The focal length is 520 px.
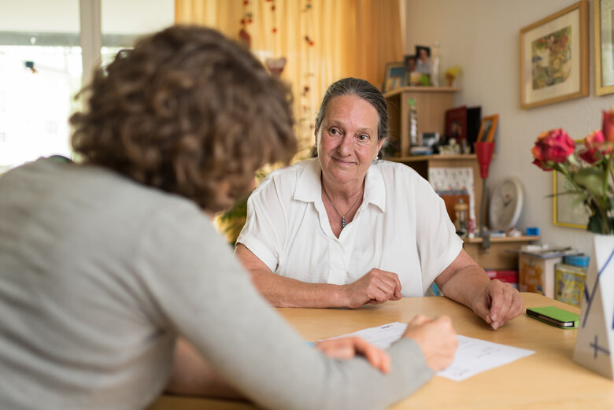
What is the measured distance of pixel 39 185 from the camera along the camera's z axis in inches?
24.9

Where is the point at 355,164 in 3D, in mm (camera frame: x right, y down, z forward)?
(161, -136, 1716)

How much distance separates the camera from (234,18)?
4273mm

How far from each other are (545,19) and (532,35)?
0.14m

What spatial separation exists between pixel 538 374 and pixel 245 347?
0.60 metres

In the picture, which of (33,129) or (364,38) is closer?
(33,129)

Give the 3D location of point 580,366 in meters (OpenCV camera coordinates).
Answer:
(0.51, 0.30, 0.97)

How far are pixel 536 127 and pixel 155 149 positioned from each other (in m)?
2.68

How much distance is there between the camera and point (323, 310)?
53.5 inches

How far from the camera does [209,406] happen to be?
82 cm

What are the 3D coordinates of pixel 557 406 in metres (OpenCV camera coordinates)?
(0.39, 0.31, 0.81)

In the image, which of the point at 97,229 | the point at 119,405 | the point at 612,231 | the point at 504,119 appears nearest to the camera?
the point at 97,229

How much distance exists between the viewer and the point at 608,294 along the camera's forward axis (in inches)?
35.5

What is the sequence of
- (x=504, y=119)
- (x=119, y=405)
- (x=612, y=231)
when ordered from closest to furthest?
(x=119, y=405), (x=612, y=231), (x=504, y=119)

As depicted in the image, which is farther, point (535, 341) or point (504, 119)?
point (504, 119)

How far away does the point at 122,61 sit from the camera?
68 centimetres

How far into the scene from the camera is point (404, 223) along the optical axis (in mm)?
1739

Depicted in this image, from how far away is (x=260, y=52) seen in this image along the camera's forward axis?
4.29 metres

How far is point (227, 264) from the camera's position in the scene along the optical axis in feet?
2.00

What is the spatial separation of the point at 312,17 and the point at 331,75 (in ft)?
1.69

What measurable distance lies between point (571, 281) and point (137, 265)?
7.84 ft

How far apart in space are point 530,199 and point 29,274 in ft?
9.20

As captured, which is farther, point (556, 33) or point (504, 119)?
point (504, 119)
